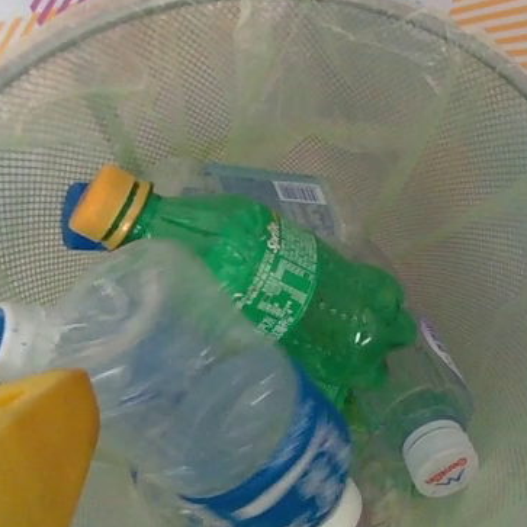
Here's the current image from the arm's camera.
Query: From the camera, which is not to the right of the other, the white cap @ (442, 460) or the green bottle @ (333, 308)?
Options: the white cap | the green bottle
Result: the green bottle
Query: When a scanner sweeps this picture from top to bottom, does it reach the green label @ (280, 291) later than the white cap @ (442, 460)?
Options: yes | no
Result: no
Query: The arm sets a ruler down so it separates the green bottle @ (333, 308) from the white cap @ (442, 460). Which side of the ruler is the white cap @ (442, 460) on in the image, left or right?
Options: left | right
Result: right
